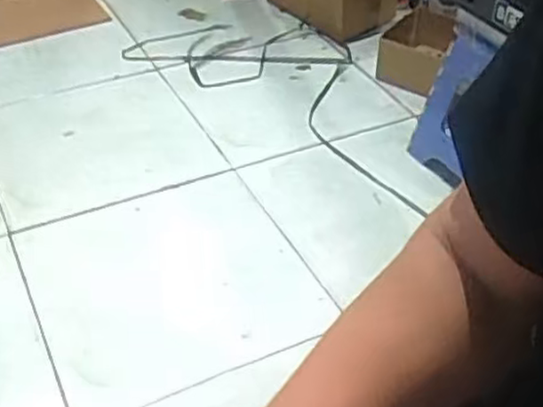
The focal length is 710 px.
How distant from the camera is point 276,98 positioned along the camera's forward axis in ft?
4.829

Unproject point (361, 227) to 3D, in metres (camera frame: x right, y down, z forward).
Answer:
(0.151, 0.040, 1.194)

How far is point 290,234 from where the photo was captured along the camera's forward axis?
1.186m

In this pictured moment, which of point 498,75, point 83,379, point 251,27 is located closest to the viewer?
point 498,75

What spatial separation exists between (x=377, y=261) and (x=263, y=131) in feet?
1.190

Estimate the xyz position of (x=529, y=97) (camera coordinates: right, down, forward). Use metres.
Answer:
(0.112, -0.046, 0.313)

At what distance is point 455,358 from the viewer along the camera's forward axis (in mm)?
389

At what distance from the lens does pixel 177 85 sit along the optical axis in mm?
1503

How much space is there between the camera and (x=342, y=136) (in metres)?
1.370

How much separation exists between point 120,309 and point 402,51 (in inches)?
34.60

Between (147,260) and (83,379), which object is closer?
(83,379)

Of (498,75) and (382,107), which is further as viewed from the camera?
(382,107)

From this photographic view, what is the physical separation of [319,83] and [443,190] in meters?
0.399

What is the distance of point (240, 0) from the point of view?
6.114ft

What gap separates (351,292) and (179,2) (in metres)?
1.038

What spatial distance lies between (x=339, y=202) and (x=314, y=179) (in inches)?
2.95

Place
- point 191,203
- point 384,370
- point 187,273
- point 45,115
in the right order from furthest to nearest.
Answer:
point 45,115 > point 191,203 > point 187,273 > point 384,370

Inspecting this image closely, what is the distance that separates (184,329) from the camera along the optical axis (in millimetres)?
1002

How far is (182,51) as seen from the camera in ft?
5.266

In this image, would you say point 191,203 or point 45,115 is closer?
point 191,203

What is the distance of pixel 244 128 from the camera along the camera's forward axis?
1.363 m

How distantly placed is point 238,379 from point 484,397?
23.26 inches

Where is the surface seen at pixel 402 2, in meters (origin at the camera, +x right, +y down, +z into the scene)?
(0.310, -0.477, 1.701)
